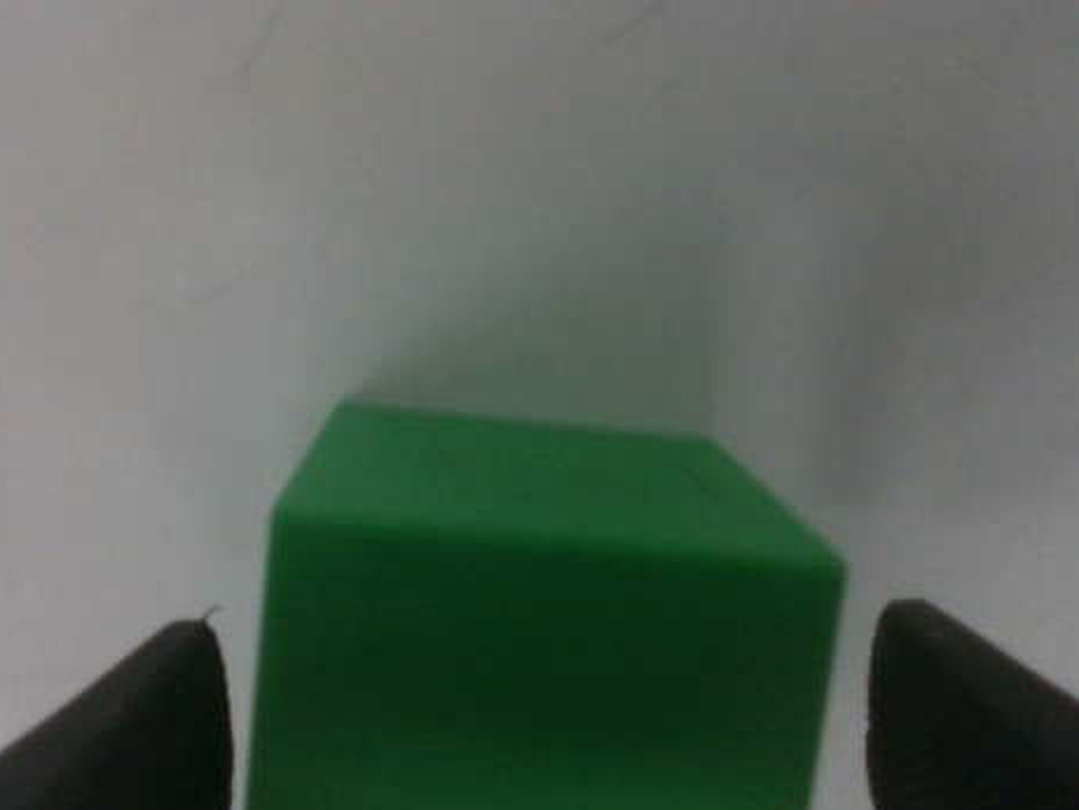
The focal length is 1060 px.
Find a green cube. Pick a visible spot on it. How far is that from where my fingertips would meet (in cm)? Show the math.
Where the fingertips would meet: at (557, 681), depth ≈ 11.9 cm
Green cube: at (548, 633), depth ≈ 10.0 cm
Ahead = object depth − fingertip depth = 10.0 − 11.9 = -1.9 cm
Right of the fingertips ≈ -0.1 cm
Down from the fingertips ≈ -0.9 cm
Total distance = √(ahead² + right² + down²) = √((-1.9)² + (-0.1)² + (-0.9)²) = 2.1 cm
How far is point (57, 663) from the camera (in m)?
0.15
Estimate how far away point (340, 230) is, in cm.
13.6
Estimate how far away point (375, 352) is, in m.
0.14
